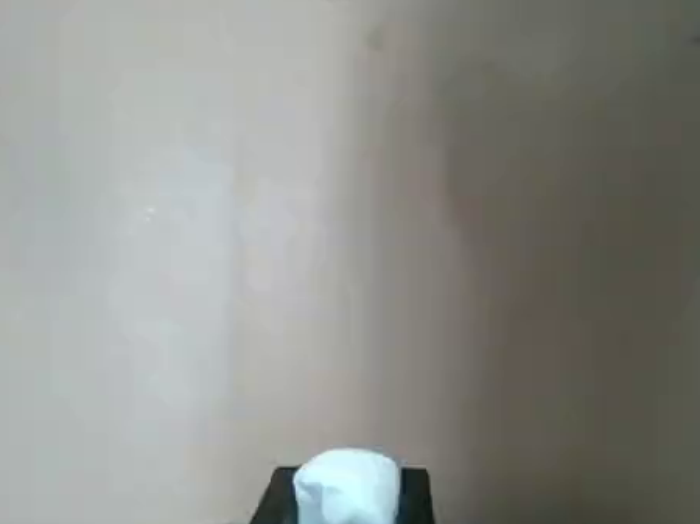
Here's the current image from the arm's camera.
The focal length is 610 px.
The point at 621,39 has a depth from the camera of 232 millimeters.
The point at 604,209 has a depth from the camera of 249 millimeters.
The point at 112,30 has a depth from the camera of 252 millimeters.
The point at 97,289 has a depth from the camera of 282 millimeters.
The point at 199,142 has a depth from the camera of 260 millimeters.
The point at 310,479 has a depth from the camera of 140 millimeters.
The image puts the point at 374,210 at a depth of 260 millimeters.
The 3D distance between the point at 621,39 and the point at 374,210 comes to 117 millimeters.
